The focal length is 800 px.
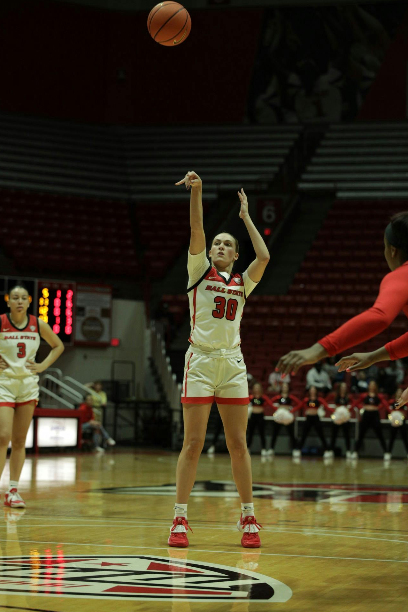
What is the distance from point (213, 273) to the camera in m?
5.57

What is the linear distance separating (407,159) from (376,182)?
4.56 ft

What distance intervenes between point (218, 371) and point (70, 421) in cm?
1184

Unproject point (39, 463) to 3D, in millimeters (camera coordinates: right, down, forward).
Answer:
(-2765, 2654, 13408)

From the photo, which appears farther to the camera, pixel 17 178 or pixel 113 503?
pixel 17 178

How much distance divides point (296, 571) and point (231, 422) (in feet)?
4.04

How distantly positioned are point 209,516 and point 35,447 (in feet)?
31.4

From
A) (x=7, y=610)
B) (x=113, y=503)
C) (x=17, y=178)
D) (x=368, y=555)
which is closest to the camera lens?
(x=7, y=610)

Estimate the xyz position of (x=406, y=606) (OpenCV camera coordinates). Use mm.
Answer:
(947, 1409, 3747)

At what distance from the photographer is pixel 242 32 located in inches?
1081

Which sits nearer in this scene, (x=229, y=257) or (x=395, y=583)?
(x=395, y=583)

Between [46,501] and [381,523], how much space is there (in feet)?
11.1

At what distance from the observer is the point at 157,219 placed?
81.6ft

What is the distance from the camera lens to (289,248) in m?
24.2

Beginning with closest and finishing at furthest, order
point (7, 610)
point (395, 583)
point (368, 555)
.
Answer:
1. point (7, 610)
2. point (395, 583)
3. point (368, 555)

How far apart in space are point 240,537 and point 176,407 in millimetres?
12944

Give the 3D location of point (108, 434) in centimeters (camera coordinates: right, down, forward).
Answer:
(-242, 325, 2024)

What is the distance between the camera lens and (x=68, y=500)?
8.22 m

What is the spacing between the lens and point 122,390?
68.7ft

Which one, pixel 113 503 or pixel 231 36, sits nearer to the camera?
pixel 113 503

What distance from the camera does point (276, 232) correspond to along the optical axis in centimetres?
2372

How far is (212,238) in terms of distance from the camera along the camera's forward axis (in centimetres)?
2419

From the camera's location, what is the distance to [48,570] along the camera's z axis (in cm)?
446
